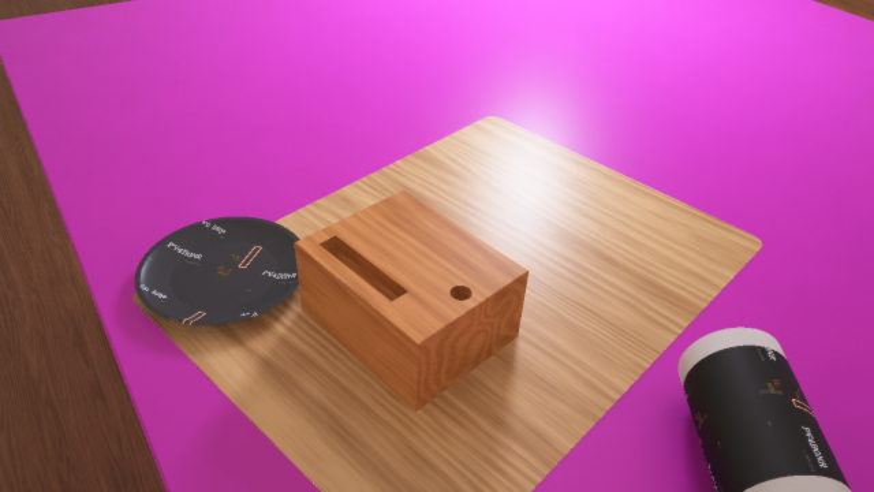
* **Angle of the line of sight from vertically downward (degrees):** 51 deg
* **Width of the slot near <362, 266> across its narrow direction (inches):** 0.6in
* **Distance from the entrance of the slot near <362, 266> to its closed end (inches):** 0.5in
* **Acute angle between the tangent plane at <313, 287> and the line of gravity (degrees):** 0 deg
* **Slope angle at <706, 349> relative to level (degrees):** 48 deg
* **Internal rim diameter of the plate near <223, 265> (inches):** 4.8in
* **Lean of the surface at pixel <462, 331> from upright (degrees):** 0 deg
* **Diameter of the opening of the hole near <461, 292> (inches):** 0.6in
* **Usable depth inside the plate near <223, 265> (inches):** 0.3in
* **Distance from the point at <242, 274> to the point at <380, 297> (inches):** 6.2in
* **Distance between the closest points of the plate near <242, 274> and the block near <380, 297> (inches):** 0.4in
